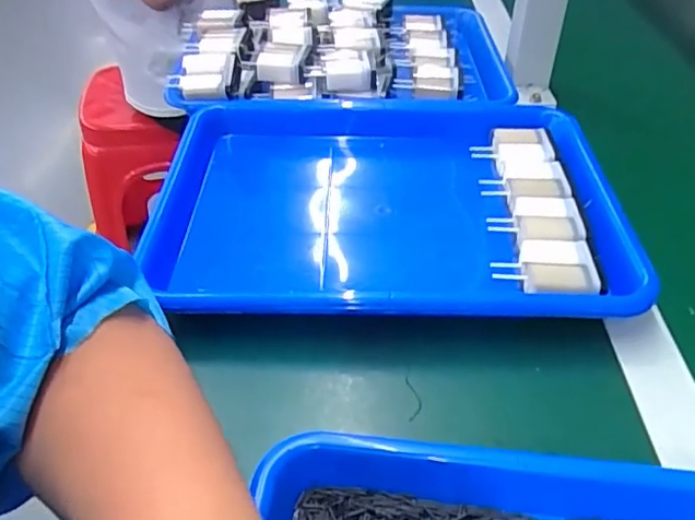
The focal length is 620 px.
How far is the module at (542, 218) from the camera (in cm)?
44.0
